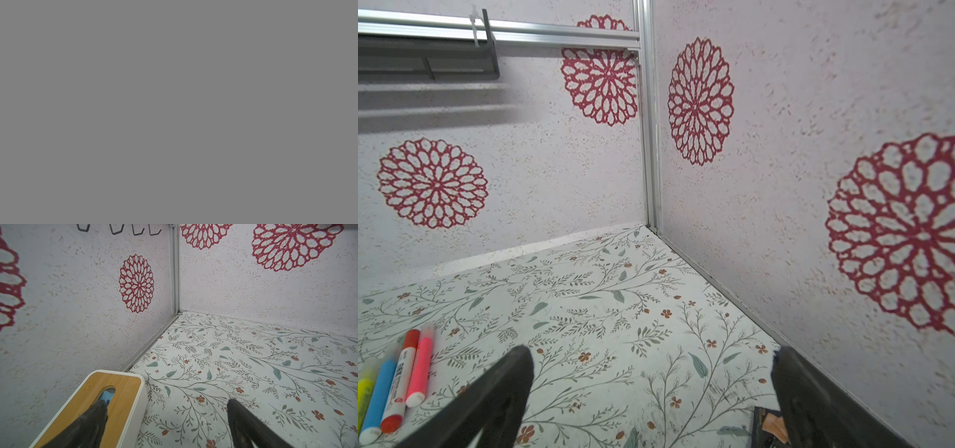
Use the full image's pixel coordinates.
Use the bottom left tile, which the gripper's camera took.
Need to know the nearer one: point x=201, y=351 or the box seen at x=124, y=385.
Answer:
box seen at x=124, y=385
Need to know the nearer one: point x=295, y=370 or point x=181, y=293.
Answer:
point x=295, y=370
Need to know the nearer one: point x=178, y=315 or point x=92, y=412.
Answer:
point x=92, y=412
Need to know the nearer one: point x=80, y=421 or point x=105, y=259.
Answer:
point x=80, y=421
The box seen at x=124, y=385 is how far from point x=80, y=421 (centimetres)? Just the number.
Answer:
17.7
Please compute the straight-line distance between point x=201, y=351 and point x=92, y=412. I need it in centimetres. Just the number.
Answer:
34.0
